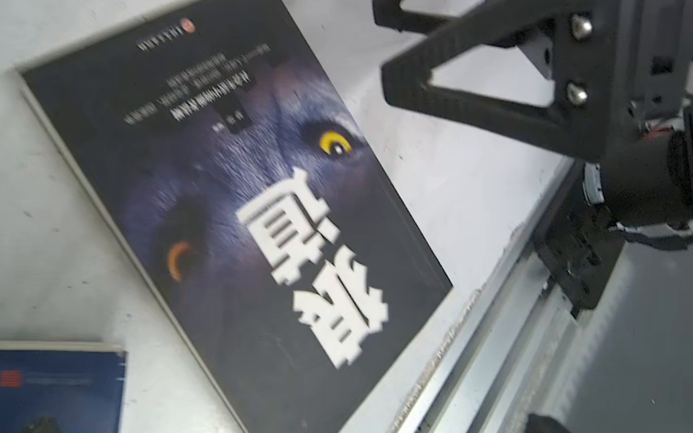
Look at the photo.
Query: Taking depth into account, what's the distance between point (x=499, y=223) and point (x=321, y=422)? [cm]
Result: 19.5
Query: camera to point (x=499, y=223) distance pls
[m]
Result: 0.359
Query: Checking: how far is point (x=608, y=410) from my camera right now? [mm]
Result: 387
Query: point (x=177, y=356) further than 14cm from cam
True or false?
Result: True.
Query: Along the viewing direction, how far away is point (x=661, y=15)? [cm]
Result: 15.4
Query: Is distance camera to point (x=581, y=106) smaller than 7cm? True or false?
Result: False.
